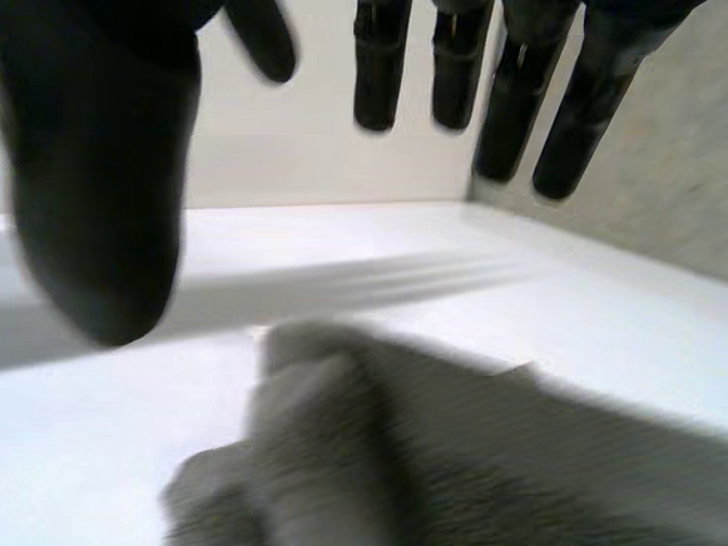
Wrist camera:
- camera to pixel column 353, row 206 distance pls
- approximately 732 mm
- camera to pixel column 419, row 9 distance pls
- approximately 702 mm
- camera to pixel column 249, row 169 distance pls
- approximately 640 mm
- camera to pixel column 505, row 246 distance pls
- approximately 619 mm
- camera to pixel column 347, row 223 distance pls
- approximately 626 mm
